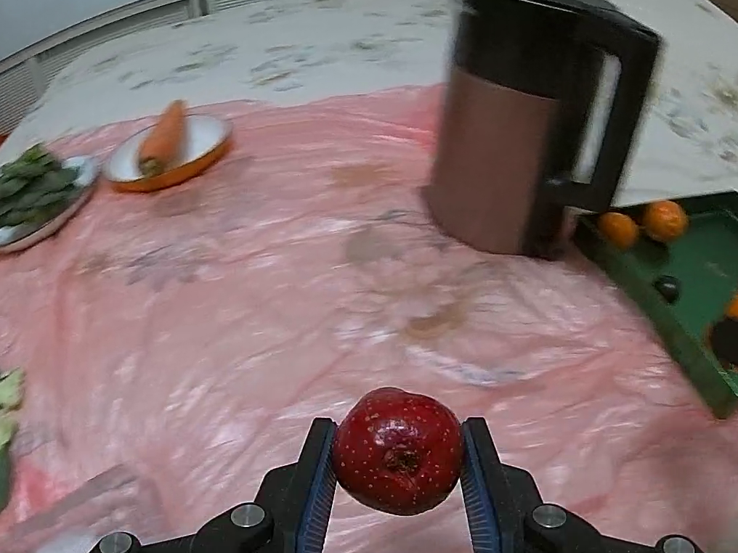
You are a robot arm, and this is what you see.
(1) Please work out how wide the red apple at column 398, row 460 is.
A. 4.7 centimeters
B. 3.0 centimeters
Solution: B. 3.0 centimeters
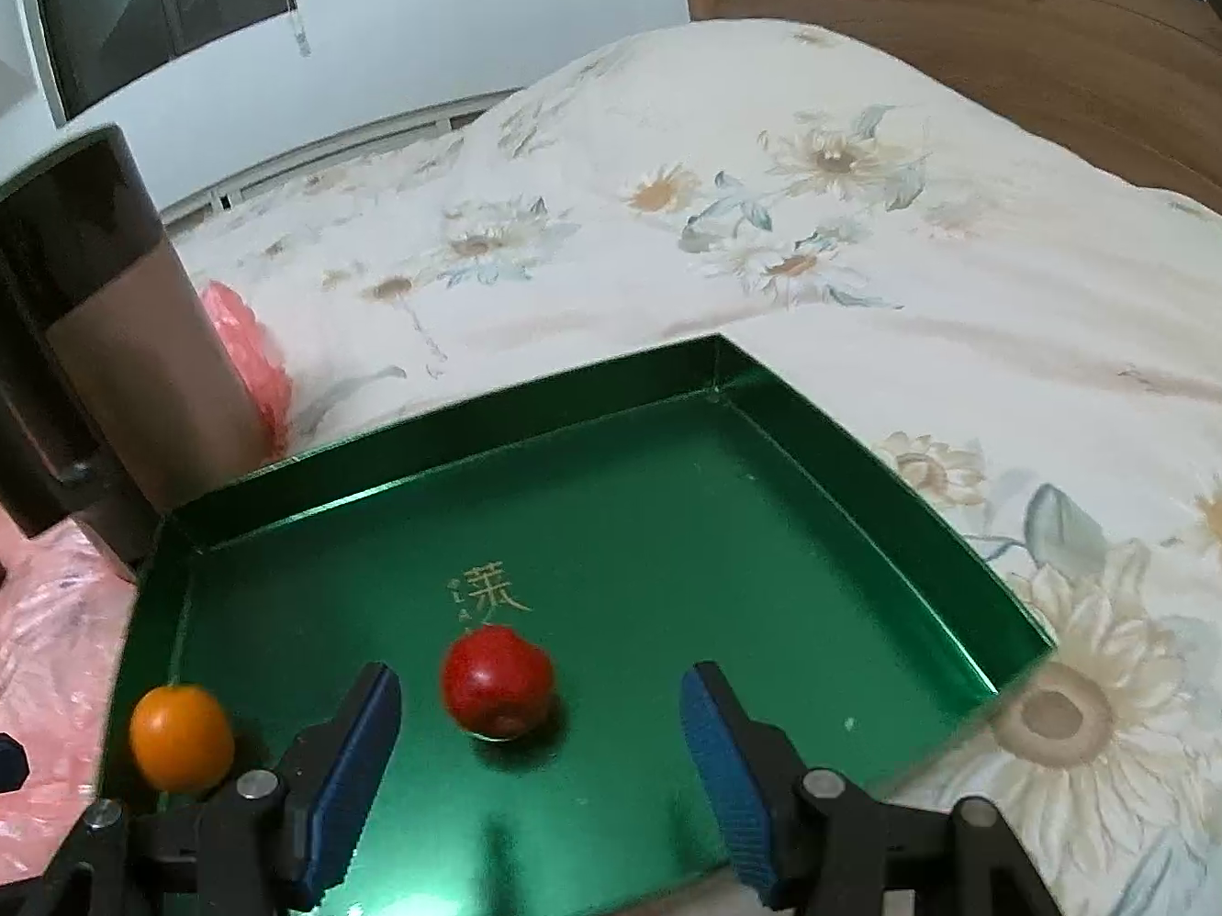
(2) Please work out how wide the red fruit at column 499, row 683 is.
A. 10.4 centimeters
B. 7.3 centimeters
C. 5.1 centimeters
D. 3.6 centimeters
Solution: D. 3.6 centimeters
